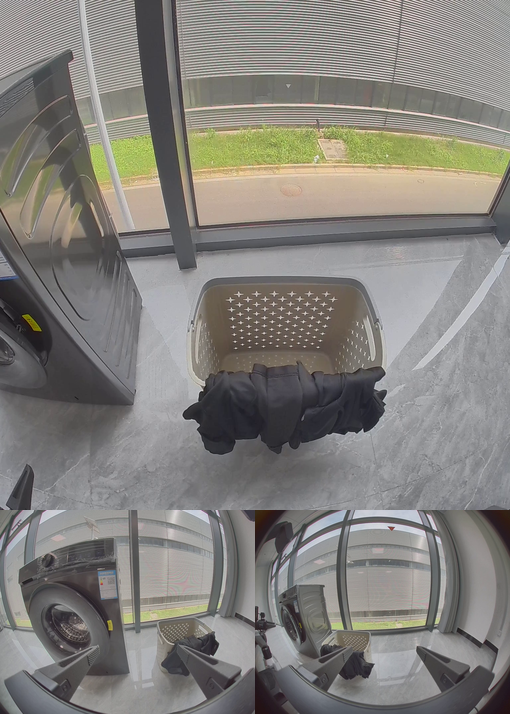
### Give an estimate of the distance between the basket at (178, 629) and pixel (120, 537). [centimeters]
111.5 cm

### Of pixel (96, 569) and pixel (166, 638), which is a longer way from the camera?
Pixel (166, 638)

### From the camera's point of view, how much farther is pixel (166, 611) than the basket at (178, 629), in centimeters?
50.6 cm

### how far is it pixel (166, 611) to pixel (152, 556)
[centimeters]
77.6 cm

### Along the viewing direction, how far away is pixel (120, 537), in centimeters?
71.0 cm

### How far back from the lens is pixel (186, 607), in centimeters?
113.9 cm

